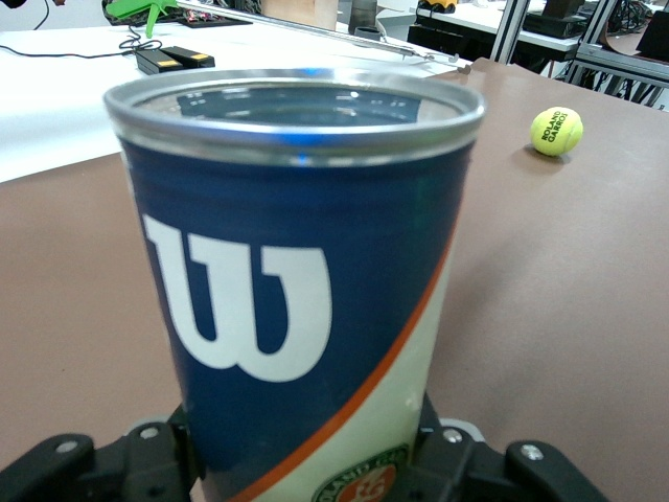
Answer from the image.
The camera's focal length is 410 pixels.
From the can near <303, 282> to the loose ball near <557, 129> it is 61.9 centimetres.
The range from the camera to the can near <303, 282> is 7.5 centimetres.
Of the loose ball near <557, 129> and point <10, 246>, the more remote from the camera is the loose ball near <557, 129>.
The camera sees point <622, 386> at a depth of 28.8 centimetres.
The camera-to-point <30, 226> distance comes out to 35.9 centimetres.
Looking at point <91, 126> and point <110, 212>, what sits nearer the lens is point <110, 212>.
